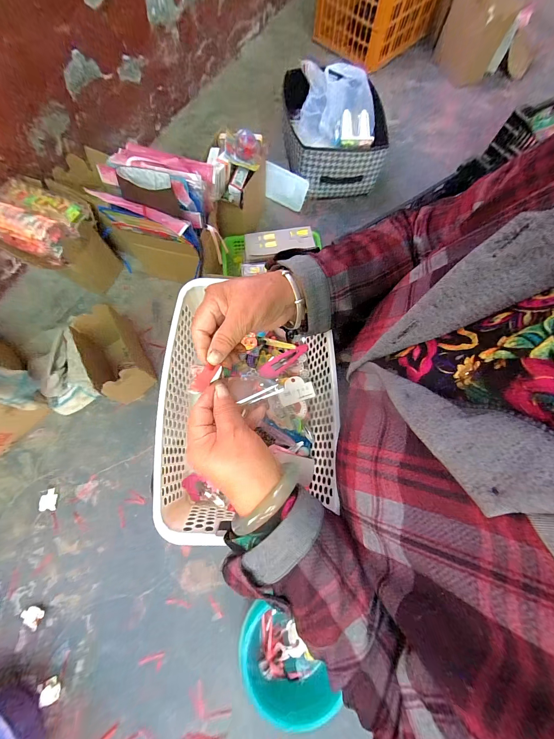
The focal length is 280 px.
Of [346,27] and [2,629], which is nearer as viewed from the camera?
[2,629]

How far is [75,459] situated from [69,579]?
0.945 ft

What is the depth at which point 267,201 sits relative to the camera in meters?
1.028

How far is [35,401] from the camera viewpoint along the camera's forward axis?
27.93 inches

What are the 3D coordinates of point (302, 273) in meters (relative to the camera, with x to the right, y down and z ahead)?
(0.026, -0.096, 0.277)

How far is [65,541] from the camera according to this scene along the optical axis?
2.314 ft

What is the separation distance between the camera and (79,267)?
80.9 cm

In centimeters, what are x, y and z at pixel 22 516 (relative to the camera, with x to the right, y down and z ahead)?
(-66.8, 38.5, 72.3)

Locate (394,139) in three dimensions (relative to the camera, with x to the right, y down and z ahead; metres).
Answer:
(0.521, -1.021, 1.225)

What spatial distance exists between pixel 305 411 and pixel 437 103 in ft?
5.633

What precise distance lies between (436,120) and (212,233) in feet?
4.149

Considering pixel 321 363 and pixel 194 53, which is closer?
pixel 321 363

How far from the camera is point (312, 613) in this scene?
0.707 feet

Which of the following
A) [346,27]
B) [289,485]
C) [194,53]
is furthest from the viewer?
[346,27]

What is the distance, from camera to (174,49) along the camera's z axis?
3.482ft

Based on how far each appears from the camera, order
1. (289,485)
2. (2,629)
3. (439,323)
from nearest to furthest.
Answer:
(439,323) → (289,485) → (2,629)

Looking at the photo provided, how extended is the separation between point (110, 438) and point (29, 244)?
1.796 ft

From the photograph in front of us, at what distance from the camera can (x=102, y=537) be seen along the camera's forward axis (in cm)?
70.8

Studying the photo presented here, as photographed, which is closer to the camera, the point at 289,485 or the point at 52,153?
the point at 289,485

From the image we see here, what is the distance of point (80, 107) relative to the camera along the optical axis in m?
0.884

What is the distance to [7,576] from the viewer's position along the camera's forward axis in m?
0.682

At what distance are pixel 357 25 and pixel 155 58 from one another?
90.9 centimetres

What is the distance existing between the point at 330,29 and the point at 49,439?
2.095 m
